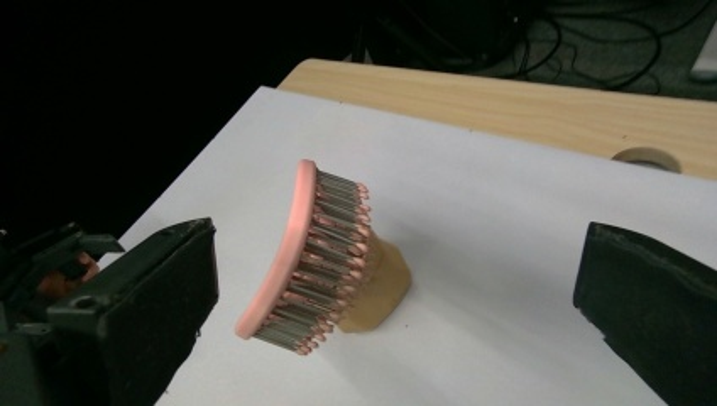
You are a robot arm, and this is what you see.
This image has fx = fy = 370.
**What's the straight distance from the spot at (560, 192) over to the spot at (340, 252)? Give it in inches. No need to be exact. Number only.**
9

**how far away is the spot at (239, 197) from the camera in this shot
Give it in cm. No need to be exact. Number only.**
48

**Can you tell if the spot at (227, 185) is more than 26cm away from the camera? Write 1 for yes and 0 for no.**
1

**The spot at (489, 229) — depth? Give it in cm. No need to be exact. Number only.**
31

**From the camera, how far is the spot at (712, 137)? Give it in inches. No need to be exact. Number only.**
12

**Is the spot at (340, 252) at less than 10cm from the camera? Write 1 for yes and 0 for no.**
0

